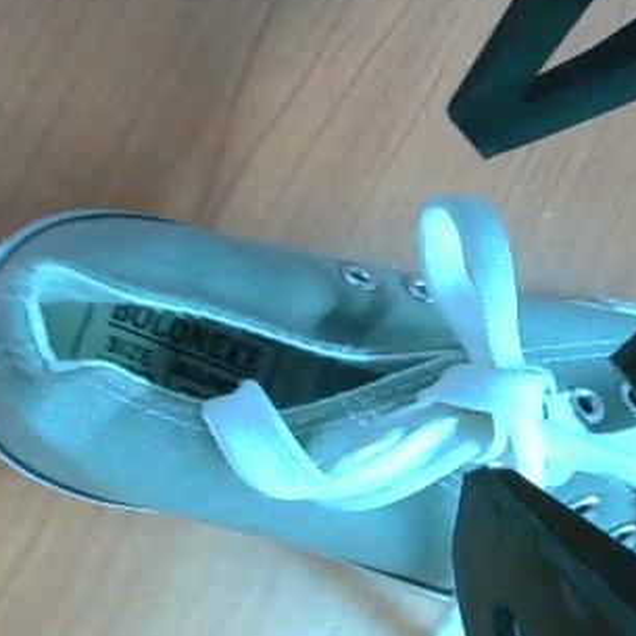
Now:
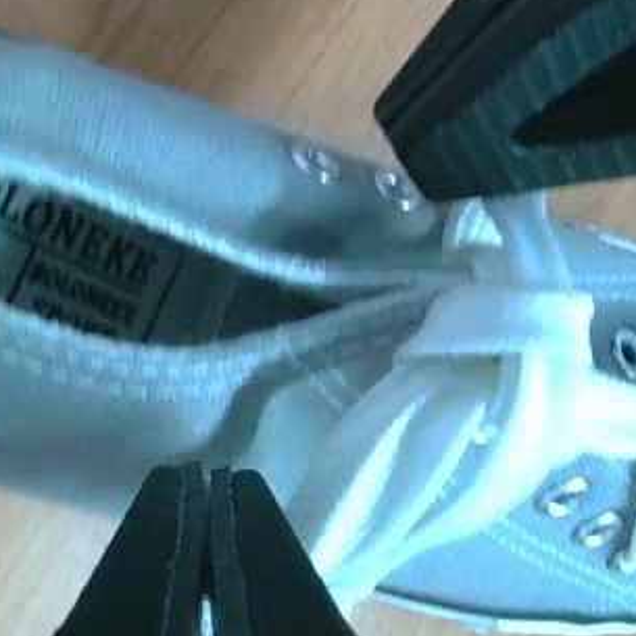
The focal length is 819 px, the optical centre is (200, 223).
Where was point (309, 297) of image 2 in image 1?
[361, 369]
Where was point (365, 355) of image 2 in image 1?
[399, 408]
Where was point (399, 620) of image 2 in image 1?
hidden
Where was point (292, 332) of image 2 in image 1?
[348, 396]
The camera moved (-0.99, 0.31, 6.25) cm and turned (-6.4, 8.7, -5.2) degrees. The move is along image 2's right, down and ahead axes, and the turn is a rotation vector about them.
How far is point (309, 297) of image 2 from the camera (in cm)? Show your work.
Match in image 1: (361, 369)
Lens distortion: small
Without the rotation = (361, 369) rotated by (6.4, -8.7, 5.2) degrees = (224, 282)
Shift in x = 224 - 309 = -85 px
Pixels from centre = 224 - 200 = 24 px
Depth = (focal length · move right - pixels from centre · move ahead) / shift = (819 · (-0.99) - 24 · 6.25) / (-85) = (-810.81 - 150) / (-85) = -960.81 / (-85) = 11.3 cm
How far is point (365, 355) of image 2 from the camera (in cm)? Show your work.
Match in image 1: (399, 408)
Lens distortion: small
Without the rotation = (399, 408) rotated by (6.4, -8.7, 5.2) degrees = (256, 322)
Shift in x = 256 - 365 = -109 px
Pixels from centre = 256 - 200 = 56 px
Depth = (focal length · move right - pixels from centre · move ahead) / shift = (819 · (-0.99) - 56 · 6.25) / (-109) = (-810.81 - 350) / (-109) = -1160.81 / (-109) = 10.6 cm
